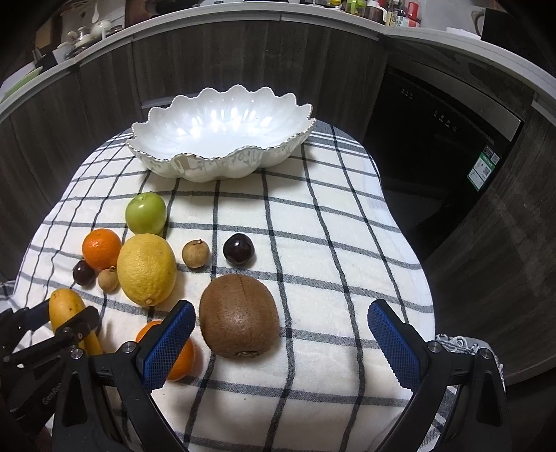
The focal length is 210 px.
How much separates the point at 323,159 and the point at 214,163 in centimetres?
18.6

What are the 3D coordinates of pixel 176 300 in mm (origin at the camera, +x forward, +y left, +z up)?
(170, 94, -54)

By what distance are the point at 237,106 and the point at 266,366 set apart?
0.427 metres

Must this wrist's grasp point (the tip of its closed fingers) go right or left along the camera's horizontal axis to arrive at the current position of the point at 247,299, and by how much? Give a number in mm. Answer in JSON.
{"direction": "left", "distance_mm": 22}

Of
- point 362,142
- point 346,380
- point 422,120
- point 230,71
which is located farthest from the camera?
point 362,142

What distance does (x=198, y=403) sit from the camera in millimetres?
119

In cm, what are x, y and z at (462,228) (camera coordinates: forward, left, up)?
(31.5, -36.5, 2.2)

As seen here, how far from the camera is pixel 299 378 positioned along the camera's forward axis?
141 millimetres

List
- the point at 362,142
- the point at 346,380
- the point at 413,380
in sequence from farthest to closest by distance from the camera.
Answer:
the point at 362,142 → the point at 346,380 → the point at 413,380

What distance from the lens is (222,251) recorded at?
0.637 feet

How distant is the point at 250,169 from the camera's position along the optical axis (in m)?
0.231

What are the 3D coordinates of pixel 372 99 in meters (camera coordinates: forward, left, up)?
(0.662, -0.364, 0.559)

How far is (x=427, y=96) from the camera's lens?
359 mm

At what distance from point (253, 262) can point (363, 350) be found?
0.130 m

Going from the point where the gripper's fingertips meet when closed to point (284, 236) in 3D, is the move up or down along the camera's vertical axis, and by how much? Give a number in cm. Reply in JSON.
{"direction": "up", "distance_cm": 4.0}

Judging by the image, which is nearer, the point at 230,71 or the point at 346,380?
the point at 346,380

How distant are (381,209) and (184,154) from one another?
0.249 metres

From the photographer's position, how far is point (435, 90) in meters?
0.324

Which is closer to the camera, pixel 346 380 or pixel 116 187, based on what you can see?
pixel 346 380

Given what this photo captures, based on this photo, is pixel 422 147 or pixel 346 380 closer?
pixel 346 380

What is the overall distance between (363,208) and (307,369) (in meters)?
0.203

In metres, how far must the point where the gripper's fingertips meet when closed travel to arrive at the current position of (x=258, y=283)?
0.027

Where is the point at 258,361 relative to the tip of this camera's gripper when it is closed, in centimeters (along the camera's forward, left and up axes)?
(1.8, 1.9, -5.8)

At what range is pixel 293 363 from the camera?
14.8 cm

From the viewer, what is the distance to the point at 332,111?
741 mm

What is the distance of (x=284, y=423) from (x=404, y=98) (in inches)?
30.13

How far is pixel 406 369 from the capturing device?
0.062 metres
